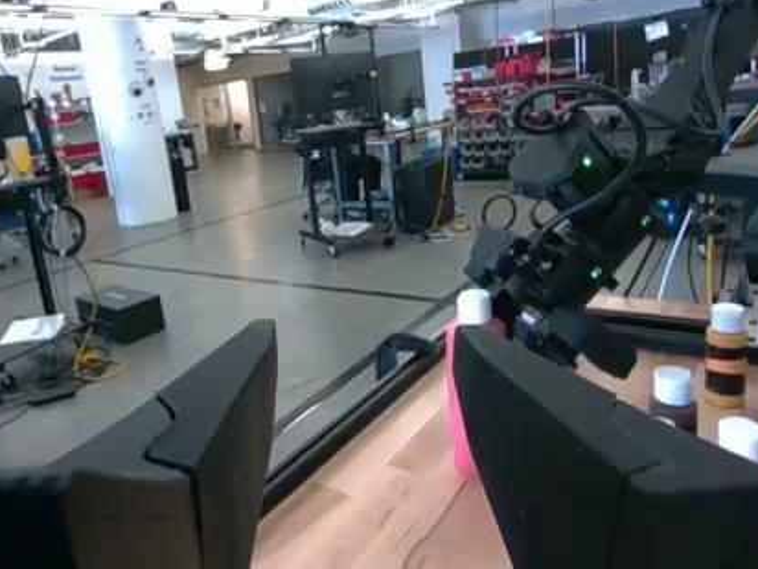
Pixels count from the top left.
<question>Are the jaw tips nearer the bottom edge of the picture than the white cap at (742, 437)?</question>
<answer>No.</answer>
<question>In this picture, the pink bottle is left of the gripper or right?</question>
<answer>Going by the photo, right.</answer>
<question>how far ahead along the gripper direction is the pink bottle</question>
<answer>That'd be 36.0 cm.</answer>
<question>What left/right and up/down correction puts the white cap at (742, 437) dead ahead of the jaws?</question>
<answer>Shift 26.4 cm to the right and 19.0 cm down.</answer>
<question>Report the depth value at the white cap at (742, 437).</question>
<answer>Estimated at 37.7 cm.</answer>
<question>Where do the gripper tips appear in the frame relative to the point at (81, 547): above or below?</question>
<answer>The gripper tips appear above the point at (81, 547) in the frame.</answer>
